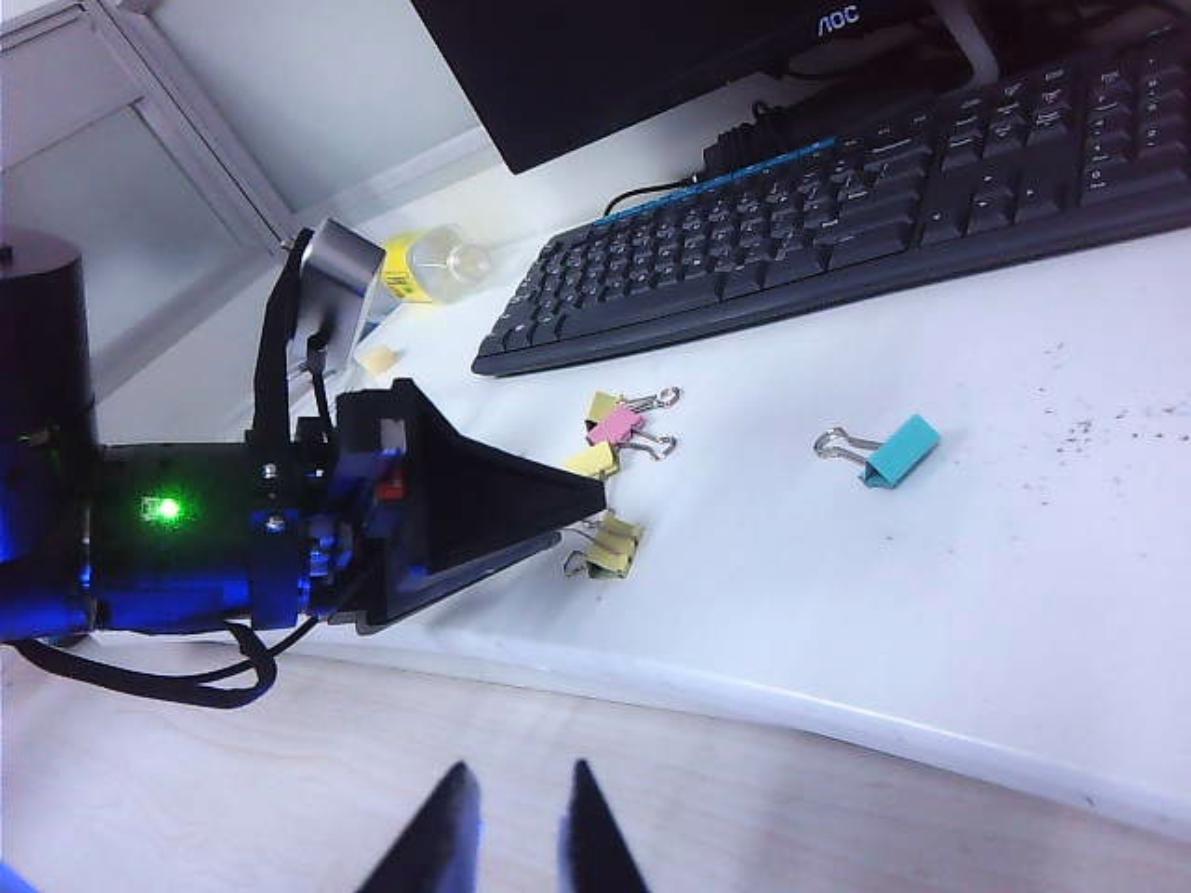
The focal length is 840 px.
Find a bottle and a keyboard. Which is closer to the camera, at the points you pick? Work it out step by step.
Bottle: pixel (432, 265), depth ≈ 71.8 cm
Keyboard: pixel (1052, 159), depth ≈ 36.3 cm
Compare the depths: 36.3 < 71.8
Closer: keyboard
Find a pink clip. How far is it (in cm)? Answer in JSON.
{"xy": [618, 426], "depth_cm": 40.6}
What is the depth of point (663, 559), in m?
0.32
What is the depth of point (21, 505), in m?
0.22
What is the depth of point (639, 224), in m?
0.54
